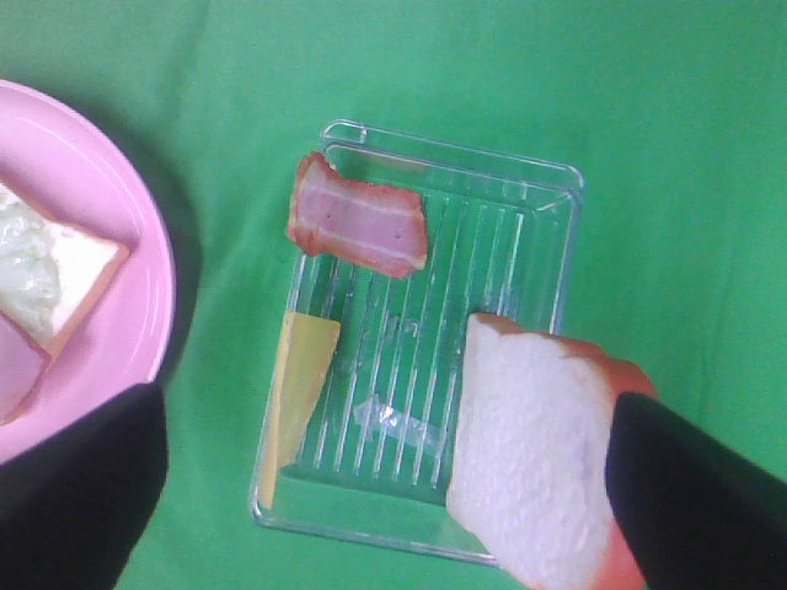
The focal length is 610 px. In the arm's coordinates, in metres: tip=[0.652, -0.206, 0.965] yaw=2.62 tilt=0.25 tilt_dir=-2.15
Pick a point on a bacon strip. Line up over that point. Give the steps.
Bacon strip: at (370, 224)
Going straight down, the gripper lands at: (377, 282)
Gap right in the image ≈ -0.005 m
Gap up in the image ≈ 0.033 m
Image right, in the arm's axes = (cos(yaw), sin(yaw)) = (cos(2.62), sin(2.62)) = (-0.867, 0.498)
Image up, in the arm's axes = (-sin(yaw), cos(yaw)) = (-0.498, -0.867)
Move = gap right × image right + gap up × image up = -0.005 × (-0.867, 0.498) + 0.033 × (-0.498, -0.867) = (-0.012, -0.031) m
New position = tip + move = (0.652, -0.206) + (-0.012, -0.031) = (0.640, -0.237) m
Distance to move = √((-0.012)² + (-0.031)²) = 0.033 m
Lined up already (within 0.02 m)? 0.033 ≥ 0.02, so no
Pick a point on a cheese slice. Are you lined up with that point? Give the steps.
Cheese slice: at (308, 341)
Going straight down, the gripper lands at: (377, 282)
Gap right in the image ≈ -0.037 m
Gap up in the image ≈ -0.027 m
Image right, in the arm's axes = (cos(yaw), sin(yaw)) = (cos(2.62), sin(2.62)) = (-0.867, 0.498)
Image up, in the arm's axes = (-sin(yaw), cos(yaw)) = (-0.498, -0.867)
Move = gap right × image right + gap up × image up = -0.037 × (-0.867, 0.498) + (-0.027) × (-0.498, -0.867) = (0.046, 0.005) m
New position = tip + move = (0.652, -0.206) + (0.046, 0.005) = (0.698, -0.201) m
Distance to move = √(0.046² + 0.005²) = 0.046 m
Lined up (within 0.02 m)? 0.046 ≥ 0.02, so no
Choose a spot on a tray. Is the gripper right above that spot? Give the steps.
Tray: at (370, 473)
Going straight down, the gripper lands at: (377, 282)
Gap right in the image ≈ -0.004 m
Gap up in the image ≈ -0.106 m
Image right, in the arm's axes = (cos(yaw), sin(yaw)) = (cos(2.62), sin(2.62)) = (-0.867, 0.498)
Image up, in the arm's axes = (-sin(yaw), cos(yaw)) = (-0.498, -0.867)
Move = gap right × image right + gap up × image up = -0.004 × (-0.867, 0.498) + (-0.106) × (-0.498, -0.867) = (0.056, 0.090) m
New position = tip + move = (0.652, -0.206) + (0.056, 0.090) = (0.708, -0.116) m
Distance to move = √(0.056² + 0.090²) = 0.106 m
Lined up (within 0.02 m)? 0.106 ≥ 0.02, so no
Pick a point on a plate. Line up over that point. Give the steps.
Plate: at (58, 159)
Going straight down, the gripper lands at: (377, 282)
Gap right in the image ≈ -0.170 m
Gap up in the image ≈ 0.066 m
Image right, in the arm's axes = (cos(yaw), sin(yaw)) = (cos(2.62), sin(2.62)) = (-0.867, 0.498)
Image up, in the arm's axes = (-sin(yaw), cos(yaw)) = (-0.498, -0.867)
Move = gap right × image right + gap up × image up = -0.170 × (-0.867, 0.498) + 0.066 × (-0.498, -0.867) = (0.115, -0.142) m
New position = tip + move = (0.652, -0.206) + (0.115, -0.142) = (0.767, -0.348) m
Distance to move = √(0.115² + (-0.142)²) = 0.183 m
Lined up already (within 0.02 m)? 0.183 ≥ 0.02, so no
